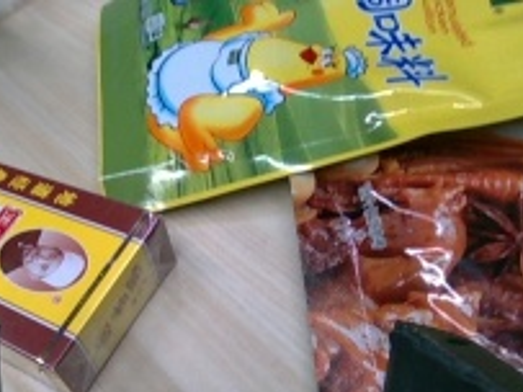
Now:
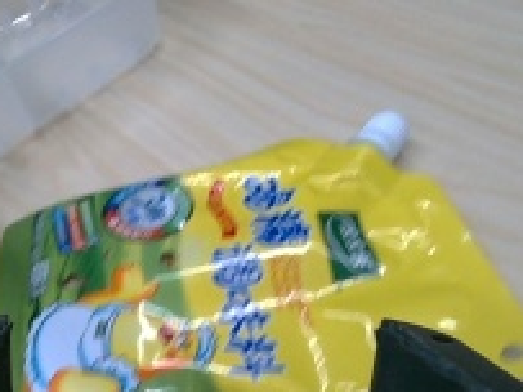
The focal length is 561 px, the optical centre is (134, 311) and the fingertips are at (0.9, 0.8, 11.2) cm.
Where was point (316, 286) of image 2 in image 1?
[472, 10]
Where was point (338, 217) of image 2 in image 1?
out of view
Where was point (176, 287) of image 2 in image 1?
[316, 15]
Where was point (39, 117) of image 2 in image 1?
out of view
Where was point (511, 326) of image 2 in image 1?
out of view
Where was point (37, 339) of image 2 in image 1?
[160, 75]
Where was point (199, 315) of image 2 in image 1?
[345, 39]
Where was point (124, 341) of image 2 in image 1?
[263, 65]
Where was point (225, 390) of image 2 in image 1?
[382, 100]
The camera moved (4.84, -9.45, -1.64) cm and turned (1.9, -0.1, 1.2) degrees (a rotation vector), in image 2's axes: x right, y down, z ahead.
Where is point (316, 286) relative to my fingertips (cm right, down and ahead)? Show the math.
Match in image 1: (472, 10)
Lens distortion: small
Without the rotation = (472, 10) rotated by (-1.9, 0.1, -1.2) degrees = (461, 26)
Disparity in y = 26 - 286 = -260 px
Pixels from centre = 26 - 311 = -285 px
Depth = (focal length * move down - pixels from centre * move ahead) / disparity = (561 * (-9.45) - (-285) * (-1.64)) / (-260) = (-5301.45 - 467.4) / (-260) = -5768.85 / (-260) = 22.2 cm
Right of the camera = (x - centre x) * depth / focal length = (316 - 134) * 22.2 / 561 = 7.2 cm
Down from the camera = (y - centre y) * depth / focal length = (286 - 311) * 22.2 / 561 = -1.0 cm
From the fingertips = (right, down, depth) - fingertips = (7.2, -1.0, 22.2) - (0.9, 0.8, 11.2) = (6.3, -1.8, 11.0) cm
Would the fingertips close on that exact spot? no
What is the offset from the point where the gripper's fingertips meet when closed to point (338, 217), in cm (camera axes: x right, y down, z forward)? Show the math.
Match in image 1: out of view, so can't triangulate
Estimated depth ~ 23.1 cm
Right of the camera = (x - centre x) * depth / focal length = (338 - 134) * 23.1 / 561 = 8.4 cm
Down from the camera = (y - centre y) * depth / focal length = (217 - 311) * 23.1 / 561 = -3.9 cm
From the fingertips = (right, down, depth) - fingertips = (8.4, -3.9, 23.1) - (0.9, 0.8, 11.2) = (7.5, -4.7, 11.9) cm
Would the fingertips close on that exact spot? no
